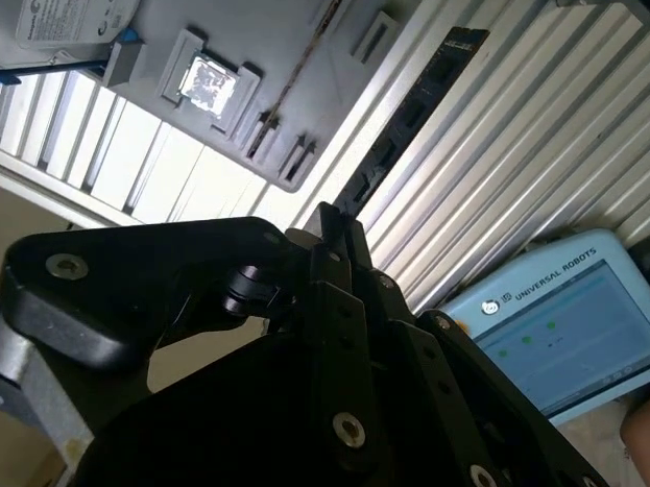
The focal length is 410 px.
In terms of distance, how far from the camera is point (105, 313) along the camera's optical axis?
6.7 cm

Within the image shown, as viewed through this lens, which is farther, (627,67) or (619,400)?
(619,400)

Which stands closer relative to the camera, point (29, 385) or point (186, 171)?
point (29, 385)

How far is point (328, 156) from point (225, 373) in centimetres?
30.1

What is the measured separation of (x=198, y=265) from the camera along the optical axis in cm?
8.9

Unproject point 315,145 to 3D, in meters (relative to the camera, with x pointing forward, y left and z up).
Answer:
(0.343, 0.008, 0.081)

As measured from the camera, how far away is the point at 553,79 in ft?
1.079

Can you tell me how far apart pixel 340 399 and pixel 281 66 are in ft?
0.978

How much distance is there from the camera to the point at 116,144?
351 mm

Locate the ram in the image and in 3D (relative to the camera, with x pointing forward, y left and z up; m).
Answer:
(410, 114), at (0.144, -0.030, 0.045)

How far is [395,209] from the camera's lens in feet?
1.253

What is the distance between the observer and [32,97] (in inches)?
13.07

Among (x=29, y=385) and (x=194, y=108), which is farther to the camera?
(x=194, y=108)

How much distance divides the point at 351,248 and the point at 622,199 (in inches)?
14.27

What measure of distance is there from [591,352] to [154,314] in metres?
0.476

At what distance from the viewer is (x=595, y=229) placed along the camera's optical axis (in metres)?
0.365

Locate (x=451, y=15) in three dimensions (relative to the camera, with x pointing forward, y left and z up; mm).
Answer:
(307, -94, 171)

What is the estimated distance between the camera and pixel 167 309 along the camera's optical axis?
0.075m
